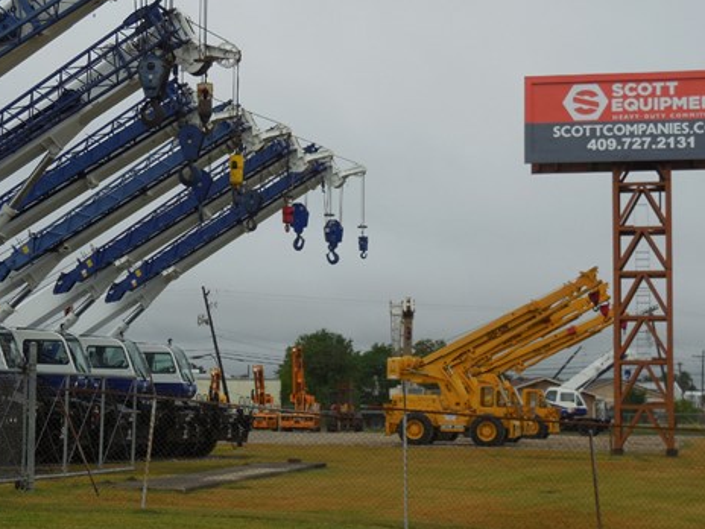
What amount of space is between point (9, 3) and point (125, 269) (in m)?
17.2

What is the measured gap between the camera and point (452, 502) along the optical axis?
66.4ft

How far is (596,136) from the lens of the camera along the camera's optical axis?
1533 inches

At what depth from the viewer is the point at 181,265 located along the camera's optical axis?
43.0 metres

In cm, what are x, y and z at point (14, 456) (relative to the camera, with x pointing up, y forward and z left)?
(-306, 2066, 539)

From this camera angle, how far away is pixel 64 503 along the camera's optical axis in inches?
705

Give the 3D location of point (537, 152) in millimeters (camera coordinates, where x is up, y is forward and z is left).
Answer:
(3369, 39539, -5567)

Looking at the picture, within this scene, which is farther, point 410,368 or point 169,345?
point 410,368

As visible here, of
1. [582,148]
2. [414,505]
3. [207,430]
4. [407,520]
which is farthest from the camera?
[582,148]

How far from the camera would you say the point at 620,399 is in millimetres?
36947

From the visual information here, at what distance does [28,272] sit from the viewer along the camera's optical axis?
36558 mm

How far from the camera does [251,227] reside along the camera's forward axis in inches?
1684

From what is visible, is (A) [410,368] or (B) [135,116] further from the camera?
(A) [410,368]

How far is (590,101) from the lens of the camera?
1551 inches

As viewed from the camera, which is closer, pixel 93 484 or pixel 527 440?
pixel 93 484

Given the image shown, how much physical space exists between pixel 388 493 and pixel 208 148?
1737cm

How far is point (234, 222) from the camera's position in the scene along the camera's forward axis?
42450 mm

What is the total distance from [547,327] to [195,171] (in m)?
14.5

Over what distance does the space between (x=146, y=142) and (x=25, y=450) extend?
15.5 meters

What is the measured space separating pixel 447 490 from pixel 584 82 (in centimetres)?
2016

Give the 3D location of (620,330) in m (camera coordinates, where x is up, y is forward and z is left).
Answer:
(-1.89, 37.58, -7.68)

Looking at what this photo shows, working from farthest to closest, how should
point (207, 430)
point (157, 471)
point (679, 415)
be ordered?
point (679, 415) → point (207, 430) → point (157, 471)

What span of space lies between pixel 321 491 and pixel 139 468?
20.9 feet
